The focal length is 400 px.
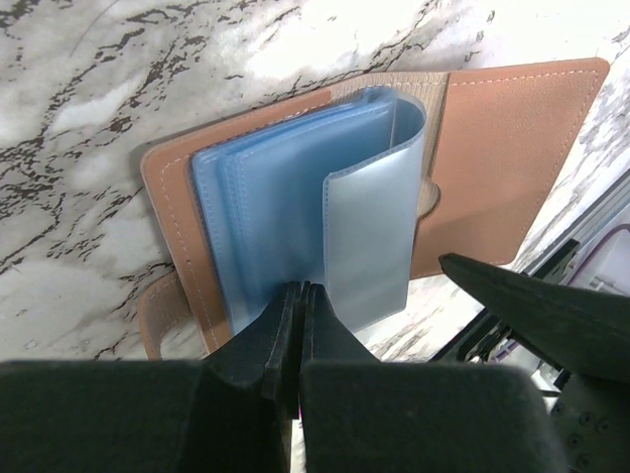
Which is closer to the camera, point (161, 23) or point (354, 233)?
point (161, 23)

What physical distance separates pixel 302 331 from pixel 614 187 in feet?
1.597

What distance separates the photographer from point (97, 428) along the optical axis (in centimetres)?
3.0

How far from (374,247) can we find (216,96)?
0.066 meters

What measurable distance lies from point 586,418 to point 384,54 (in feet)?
0.510

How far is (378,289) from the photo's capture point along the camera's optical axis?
0.149 metres

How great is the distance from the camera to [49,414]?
0.031 metres

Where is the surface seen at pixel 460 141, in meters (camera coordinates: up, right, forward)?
(0.035, 0.054, 0.145)

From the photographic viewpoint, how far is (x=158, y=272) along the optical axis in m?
0.118

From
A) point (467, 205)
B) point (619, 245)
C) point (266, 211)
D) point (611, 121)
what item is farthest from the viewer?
point (619, 245)

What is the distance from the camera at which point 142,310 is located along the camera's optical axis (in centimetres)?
11.9

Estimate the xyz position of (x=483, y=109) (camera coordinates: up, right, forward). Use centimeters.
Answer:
(4.5, 5.9, 13.7)

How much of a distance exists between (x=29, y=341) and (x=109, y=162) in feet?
0.175

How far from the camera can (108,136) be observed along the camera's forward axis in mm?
90

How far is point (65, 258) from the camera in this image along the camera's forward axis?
0.324 ft

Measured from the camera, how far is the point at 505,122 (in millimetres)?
142

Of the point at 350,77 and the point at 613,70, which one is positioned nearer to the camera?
the point at 350,77
